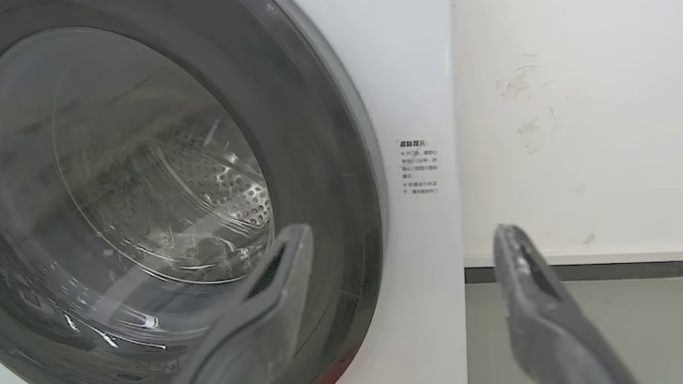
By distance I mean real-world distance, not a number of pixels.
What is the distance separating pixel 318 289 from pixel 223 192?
164 mm

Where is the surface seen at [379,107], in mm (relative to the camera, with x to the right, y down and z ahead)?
(30, -67, 367)

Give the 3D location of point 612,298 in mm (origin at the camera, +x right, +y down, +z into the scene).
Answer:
(602, 236, 962)

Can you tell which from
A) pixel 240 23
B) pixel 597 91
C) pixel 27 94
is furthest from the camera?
pixel 597 91

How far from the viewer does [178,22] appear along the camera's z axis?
34.1 centimetres

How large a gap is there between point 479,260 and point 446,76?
0.828 metres

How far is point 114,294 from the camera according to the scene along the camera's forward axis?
0.529 m

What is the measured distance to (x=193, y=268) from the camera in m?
0.527

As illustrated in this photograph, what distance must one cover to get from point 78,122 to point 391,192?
12.22 inches

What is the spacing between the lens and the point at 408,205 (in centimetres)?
39.3

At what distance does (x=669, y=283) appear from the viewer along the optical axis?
0.966 meters

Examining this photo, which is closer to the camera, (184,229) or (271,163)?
(271,163)

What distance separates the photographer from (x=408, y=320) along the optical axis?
17.37 inches

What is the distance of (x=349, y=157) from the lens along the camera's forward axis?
13.08 inches

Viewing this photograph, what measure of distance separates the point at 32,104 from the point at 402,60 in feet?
1.141

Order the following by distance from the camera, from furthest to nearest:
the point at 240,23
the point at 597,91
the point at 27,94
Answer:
the point at 597,91 > the point at 27,94 > the point at 240,23

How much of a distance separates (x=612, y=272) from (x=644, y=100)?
400 mm

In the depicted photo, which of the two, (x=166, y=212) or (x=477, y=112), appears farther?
(x=477, y=112)

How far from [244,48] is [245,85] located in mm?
29

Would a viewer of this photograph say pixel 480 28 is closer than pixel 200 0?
No

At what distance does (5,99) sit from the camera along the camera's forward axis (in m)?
0.451

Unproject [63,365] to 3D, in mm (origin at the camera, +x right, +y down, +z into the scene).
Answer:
(-294, 185, 512)

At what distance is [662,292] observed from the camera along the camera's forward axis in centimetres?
94.6
